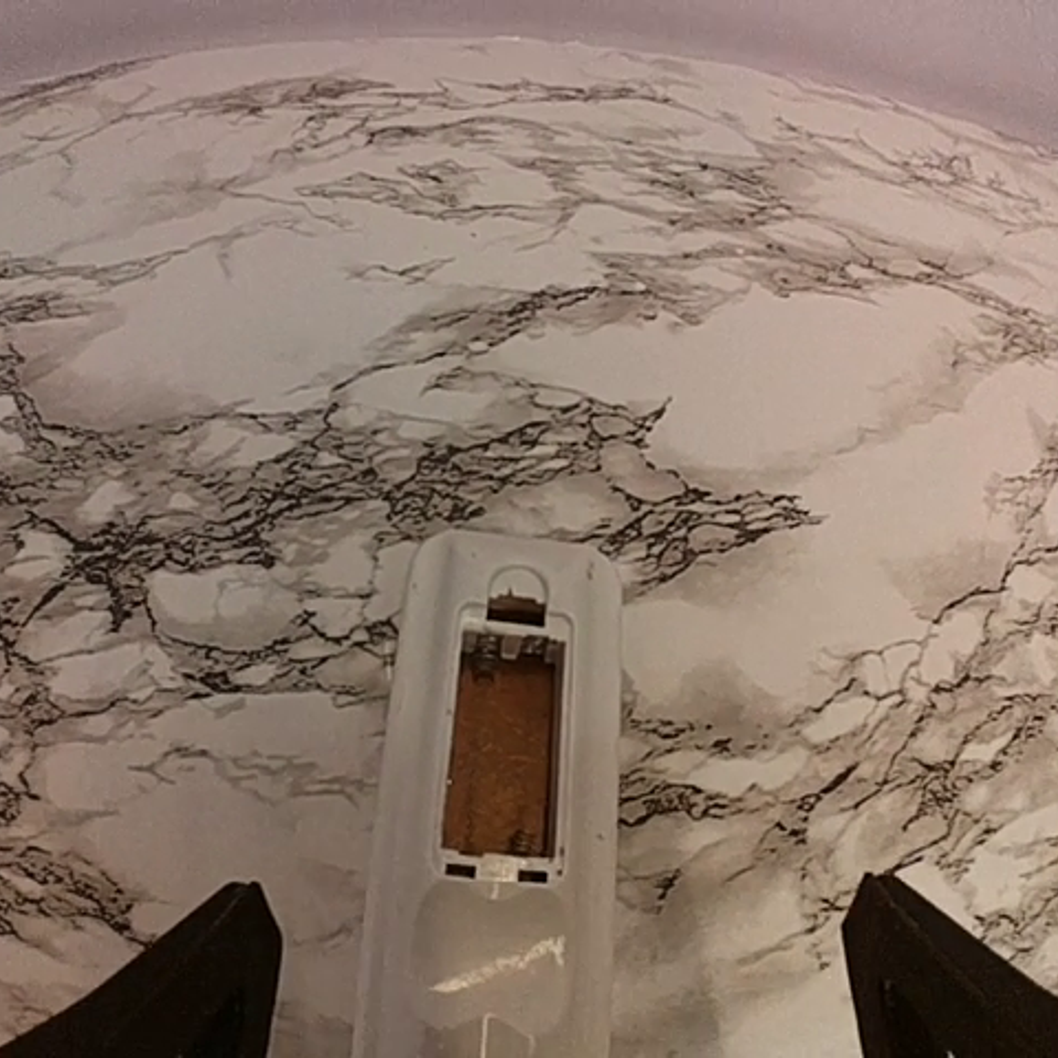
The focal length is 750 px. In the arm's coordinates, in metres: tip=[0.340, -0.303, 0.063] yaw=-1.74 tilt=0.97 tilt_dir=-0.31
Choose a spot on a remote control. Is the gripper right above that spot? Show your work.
Remote control: at (499, 664)
Spot straight below the gripper: (517, 936)
Error right in the picture ≈ -0.005 m
Error up in the picture ≈ 0.055 m
Picture right, in the arm's axes = (cos(yaw), sin(yaw)) = (cos(-1.74), sin(-1.74)) = (-0.168, -0.986)
Picture up, in the arm's axes = (-sin(yaw), cos(yaw)) = (0.986, -0.168)
Move = error right × picture right + error up × picture up = -0.005 × (-0.168, -0.986) + 0.055 × (0.986, -0.168) = (0.055, -0.004) m
Target = tip + move = (0.340, -0.303) + (0.055, -0.004) = (0.395, -0.307) m
Distance to move = √(0.055² + (-0.004)²) = 0.055 m
Lined up (within 0.02 m)? 0.055 ≥ 0.02, so no
